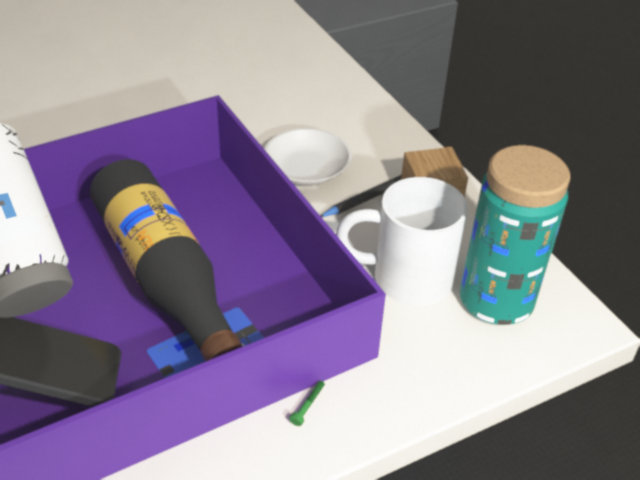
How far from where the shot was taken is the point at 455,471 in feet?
4.974

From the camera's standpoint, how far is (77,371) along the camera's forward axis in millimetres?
604

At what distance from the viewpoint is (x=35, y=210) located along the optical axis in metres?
0.619

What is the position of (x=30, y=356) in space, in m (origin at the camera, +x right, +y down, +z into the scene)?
(-0.205, 0.083, 0.598)

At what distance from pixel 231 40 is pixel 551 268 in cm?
50.2

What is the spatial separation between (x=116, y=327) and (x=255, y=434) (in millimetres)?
155

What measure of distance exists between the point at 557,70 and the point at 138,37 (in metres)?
1.769

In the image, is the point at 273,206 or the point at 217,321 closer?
the point at 217,321

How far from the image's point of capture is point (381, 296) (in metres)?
0.632

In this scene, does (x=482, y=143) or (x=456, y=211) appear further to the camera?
(x=482, y=143)

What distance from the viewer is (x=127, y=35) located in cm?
104.3

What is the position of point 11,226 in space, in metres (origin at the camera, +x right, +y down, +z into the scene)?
(-0.219, -0.010, 0.601)

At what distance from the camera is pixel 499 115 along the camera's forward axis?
7.678 feet

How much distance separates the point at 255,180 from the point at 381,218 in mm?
150

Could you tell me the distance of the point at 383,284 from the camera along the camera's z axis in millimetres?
731

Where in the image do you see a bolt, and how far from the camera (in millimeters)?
(299, 415), 627 millimeters

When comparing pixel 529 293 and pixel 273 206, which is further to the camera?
pixel 273 206

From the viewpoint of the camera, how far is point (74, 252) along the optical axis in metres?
0.758

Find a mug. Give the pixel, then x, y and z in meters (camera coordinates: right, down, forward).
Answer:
(409, 250), at (0.073, 0.009, 0.685)
